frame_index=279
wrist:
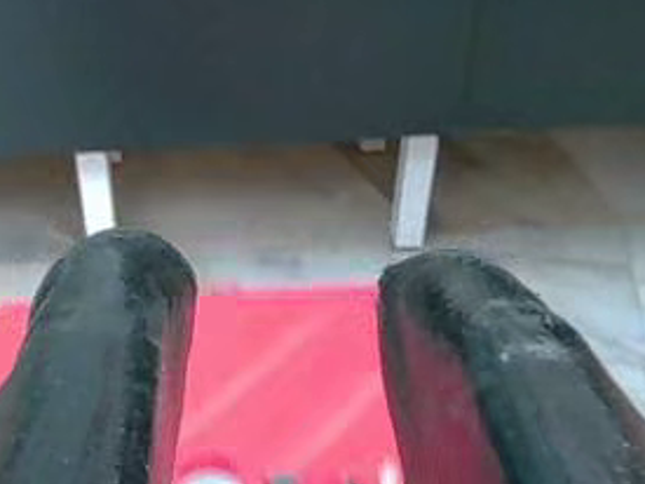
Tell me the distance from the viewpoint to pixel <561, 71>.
1036 millimetres

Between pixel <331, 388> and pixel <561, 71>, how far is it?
700 millimetres

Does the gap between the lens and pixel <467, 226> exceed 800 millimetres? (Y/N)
Y

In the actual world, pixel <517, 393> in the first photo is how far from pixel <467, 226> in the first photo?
1238 millimetres

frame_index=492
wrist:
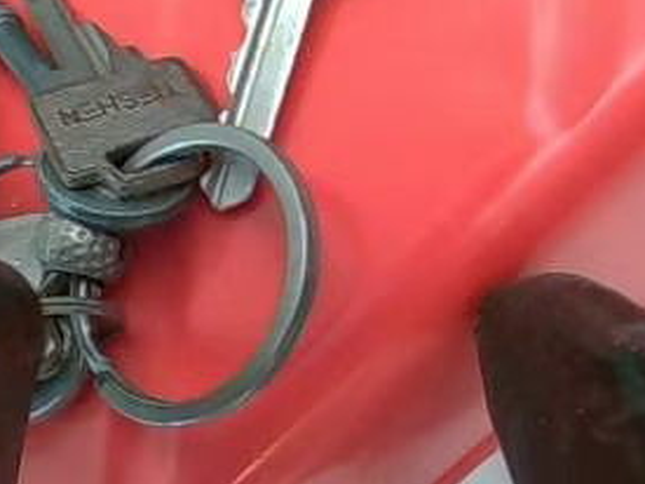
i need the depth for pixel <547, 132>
99 millimetres

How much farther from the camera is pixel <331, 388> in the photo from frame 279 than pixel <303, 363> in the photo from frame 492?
322 millimetres

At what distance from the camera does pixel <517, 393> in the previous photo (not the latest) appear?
69 millimetres

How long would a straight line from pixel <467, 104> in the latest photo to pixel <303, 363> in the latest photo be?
33 millimetres

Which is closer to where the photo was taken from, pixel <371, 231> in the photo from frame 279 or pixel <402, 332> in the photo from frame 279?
pixel <402, 332> in the photo from frame 279

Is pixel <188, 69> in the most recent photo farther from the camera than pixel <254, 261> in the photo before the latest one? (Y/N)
N

